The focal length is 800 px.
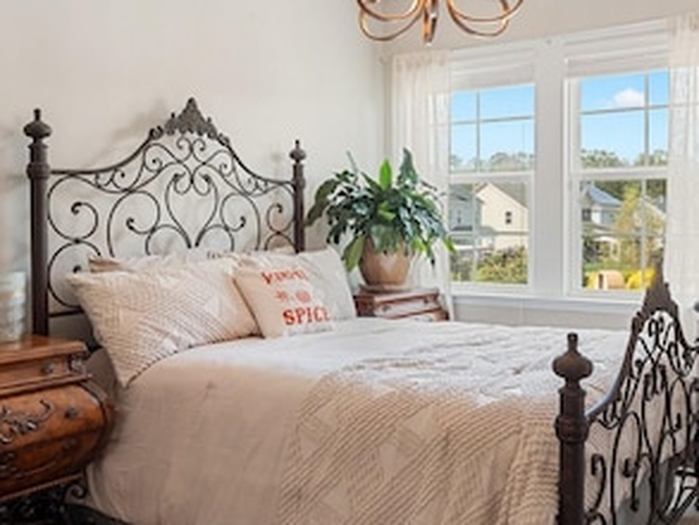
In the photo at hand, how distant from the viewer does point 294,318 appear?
3439mm

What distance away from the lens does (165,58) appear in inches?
149

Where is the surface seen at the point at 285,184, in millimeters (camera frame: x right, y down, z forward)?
(-359, -444, 4500)

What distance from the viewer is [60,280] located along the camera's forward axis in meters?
3.36

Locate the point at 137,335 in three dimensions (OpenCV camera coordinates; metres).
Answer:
(-0.78, 0.26, 2.96)

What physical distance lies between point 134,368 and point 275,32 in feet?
7.54

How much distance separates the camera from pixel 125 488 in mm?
2825

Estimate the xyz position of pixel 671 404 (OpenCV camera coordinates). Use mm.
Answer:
(1147, 501, 2804)

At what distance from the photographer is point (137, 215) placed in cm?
372

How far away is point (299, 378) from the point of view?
99.8 inches

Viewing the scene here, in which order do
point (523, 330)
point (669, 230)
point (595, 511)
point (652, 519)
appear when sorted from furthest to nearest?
point (669, 230)
point (523, 330)
point (652, 519)
point (595, 511)

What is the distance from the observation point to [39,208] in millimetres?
3155

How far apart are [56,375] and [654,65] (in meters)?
3.42

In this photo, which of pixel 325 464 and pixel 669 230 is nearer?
pixel 325 464

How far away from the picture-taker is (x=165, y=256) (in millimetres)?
3656

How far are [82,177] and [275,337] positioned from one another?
1.08 meters

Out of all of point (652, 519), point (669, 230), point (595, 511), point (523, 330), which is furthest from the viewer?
point (669, 230)

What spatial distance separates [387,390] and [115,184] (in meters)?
1.86

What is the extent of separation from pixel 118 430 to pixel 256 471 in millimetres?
685

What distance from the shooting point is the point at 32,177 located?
3131 mm

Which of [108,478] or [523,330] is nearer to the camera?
[108,478]

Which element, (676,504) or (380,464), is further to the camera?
(676,504)

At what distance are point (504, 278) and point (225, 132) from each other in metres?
1.94
